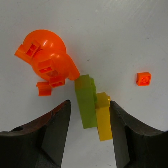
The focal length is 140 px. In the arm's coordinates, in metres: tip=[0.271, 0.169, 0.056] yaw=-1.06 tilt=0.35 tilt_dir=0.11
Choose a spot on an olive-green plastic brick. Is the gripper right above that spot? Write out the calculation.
Olive-green plastic brick: at (86, 102)
Going straight down, the gripper lands at: (88, 95)
Error right in the image ≈ -0.003 m
Error up in the image ≈ -0.010 m
Image right, in the arm's axes = (cos(yaw), sin(yaw)) = (cos(-1.06), sin(-1.06)) = (0.489, -0.872)
Image up, in the arm's axes = (-sin(yaw), cos(yaw)) = (0.872, 0.489)
Move = error right * image right + error up * image up = -0.003 * (0.489, -0.872) + (-0.010) * (0.872, 0.489) = (-0.010, -0.002) m
Goal = tip + move = (0.271, 0.169) + (-0.010, -0.002) = (0.261, 0.167) m
Length of the move = sqrt((-0.010)^2 + (-0.002)^2) = 0.010 m
Lined up (within 0.02 m)? 0.010 < 0.02, so yes
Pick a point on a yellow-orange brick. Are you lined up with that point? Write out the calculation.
Yellow-orange brick: at (103, 119)
Going straight down, the gripper lands at: (88, 95)
Error right in the image ≈ 0.017 m
Error up in the image ≈ -0.038 m
Image right, in the arm's axes = (cos(yaw), sin(yaw)) = (cos(-1.06), sin(-1.06)) = (0.489, -0.872)
Image up, in the arm's axes = (-sin(yaw), cos(yaw)) = (0.872, 0.489)
Move = error right * image right + error up * image up = 0.017 * (0.489, -0.872) + (-0.038) * (0.872, 0.489) = (-0.025, -0.033) m
Goal = tip + move = (0.271, 0.169) + (-0.025, -0.033) = (0.246, 0.136) m
Length of the move = sqrt((-0.025)^2 + (-0.033)^2) = 0.041 m
Lined up (within 0.02 m)? 0.041 >= 0.02, so no
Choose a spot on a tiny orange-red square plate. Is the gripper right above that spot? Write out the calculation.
Tiny orange-red square plate: at (144, 78)
Going straight down, the gripper lands at: (88, 95)
Error right in the image ≈ 0.075 m
Error up in the image ≈ 0.004 m
Image right, in the arm's axes = (cos(yaw), sin(yaw)) = (cos(-1.06), sin(-1.06)) = (0.489, -0.872)
Image up, in the arm's axes = (-sin(yaw), cos(yaw)) = (0.872, 0.489)
Move = error right * image right + error up * image up = 0.075 * (0.489, -0.872) + 0.004 * (0.872, 0.489) = (0.040, -0.063) m
Goal = tip + move = (0.271, 0.169) + (0.040, -0.063) = (0.311, 0.106) m
Length of the move = sqrt(0.040^2 + (-0.063)^2) = 0.075 m
Lined up (within 0.02 m)? 0.075 >= 0.02, so no
